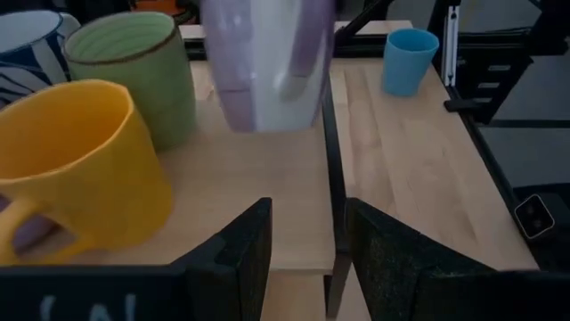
Would moving the gripper left in the camera's view bring it closer to the handle near (22,208)? Yes.
If something is placed just right of the green mug near (153,68) in the picture, is it on the side of the green mug near (153,68) that faces the handle near (22,208)? No.
To blur out the green mug near (153,68) for privacy, which half of the image can stay sharp, left or right? Right.
If the picture were flipped upside down, would the green mug near (153,68) be below the handle near (22,208)? Yes.
